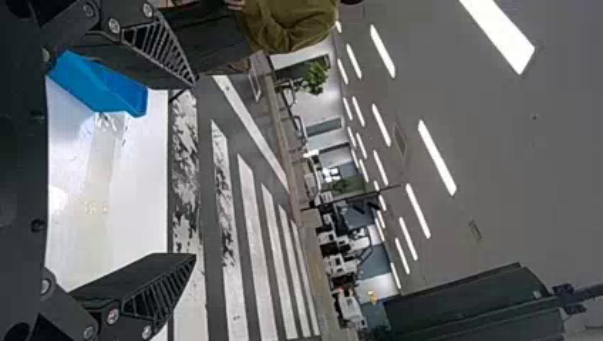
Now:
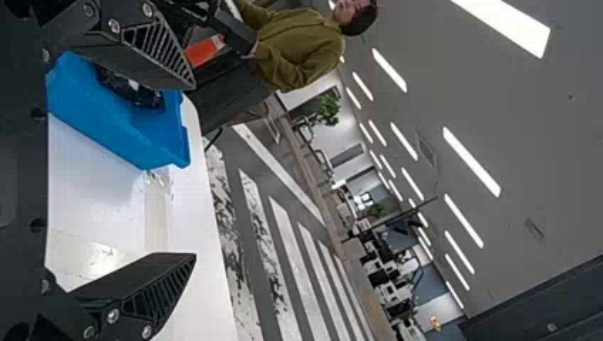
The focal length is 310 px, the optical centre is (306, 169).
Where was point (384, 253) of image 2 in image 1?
[340, 227]
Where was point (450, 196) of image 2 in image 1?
[411, 186]
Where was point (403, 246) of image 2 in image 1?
[359, 224]
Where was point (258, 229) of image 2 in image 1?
[219, 183]
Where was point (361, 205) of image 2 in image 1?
[329, 178]
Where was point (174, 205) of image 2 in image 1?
[124, 150]
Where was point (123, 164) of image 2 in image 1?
[73, 101]
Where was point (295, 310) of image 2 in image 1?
[242, 266]
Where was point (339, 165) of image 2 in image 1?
[315, 135]
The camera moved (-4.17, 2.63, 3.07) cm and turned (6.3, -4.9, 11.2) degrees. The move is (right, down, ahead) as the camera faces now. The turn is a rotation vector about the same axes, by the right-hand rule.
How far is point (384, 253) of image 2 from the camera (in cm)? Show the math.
Match in image 1: (340, 227)
Lens distortion: small
Without the rotation = (340, 227) rotated by (-6.3, 4.9, -11.2) degrees = (383, 253)
Shift in x = 383 - 384 = -1 px, too small to triangulate
Depth ≈ 900.9 cm
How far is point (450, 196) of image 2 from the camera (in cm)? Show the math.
Match in image 1: (411, 186)
Lens distortion: small
Without the rotation = (411, 186) rotated by (-6.3, 4.9, -11.2) degrees = (447, 197)
Shift in x = 447 - 450 = -3 px, too small to triangulate
Depth ≈ 641.0 cm
